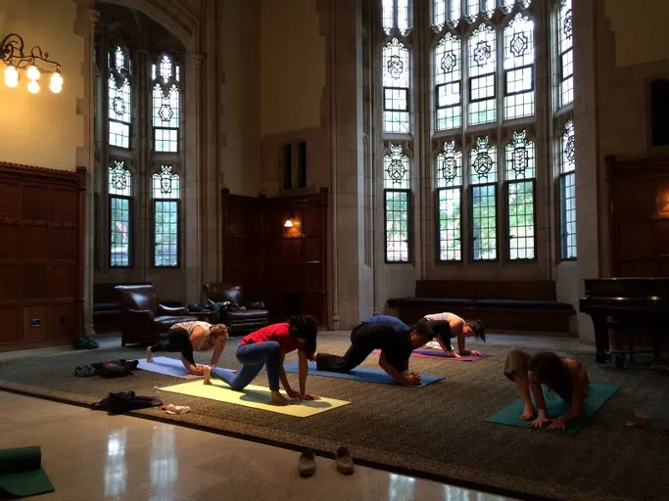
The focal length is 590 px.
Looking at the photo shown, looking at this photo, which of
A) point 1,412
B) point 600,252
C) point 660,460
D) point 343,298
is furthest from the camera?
point 343,298

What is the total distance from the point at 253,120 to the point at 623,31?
7.46 m

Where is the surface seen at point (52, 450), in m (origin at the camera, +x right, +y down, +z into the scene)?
(-1.86, 1.32, 3.87)

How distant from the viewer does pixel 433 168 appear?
1326 centimetres

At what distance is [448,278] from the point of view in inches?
509

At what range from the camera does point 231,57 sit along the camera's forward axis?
12.5m

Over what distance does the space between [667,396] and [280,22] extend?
10.8 metres

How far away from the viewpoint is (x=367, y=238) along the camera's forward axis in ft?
41.3

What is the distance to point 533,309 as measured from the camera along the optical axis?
1096 centimetres

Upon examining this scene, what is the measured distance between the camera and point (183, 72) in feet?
47.8

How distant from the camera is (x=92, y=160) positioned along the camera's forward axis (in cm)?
967

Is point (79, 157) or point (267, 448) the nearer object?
point (267, 448)

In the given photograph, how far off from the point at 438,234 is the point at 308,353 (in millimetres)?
8732

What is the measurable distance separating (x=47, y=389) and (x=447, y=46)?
10934mm

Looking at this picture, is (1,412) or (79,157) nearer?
(1,412)

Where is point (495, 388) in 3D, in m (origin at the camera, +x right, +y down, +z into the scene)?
(1.59, 1.37, 5.79)

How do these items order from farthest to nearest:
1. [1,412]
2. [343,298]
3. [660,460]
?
[343,298] → [1,412] → [660,460]

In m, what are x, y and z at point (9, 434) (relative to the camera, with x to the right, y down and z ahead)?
(-2.36, 1.34, 4.25)

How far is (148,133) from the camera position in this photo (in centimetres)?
1414

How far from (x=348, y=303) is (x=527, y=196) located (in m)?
4.32

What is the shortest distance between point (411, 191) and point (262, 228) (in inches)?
137

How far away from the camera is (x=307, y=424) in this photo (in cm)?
444

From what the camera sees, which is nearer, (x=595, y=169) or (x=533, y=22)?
(x=595, y=169)
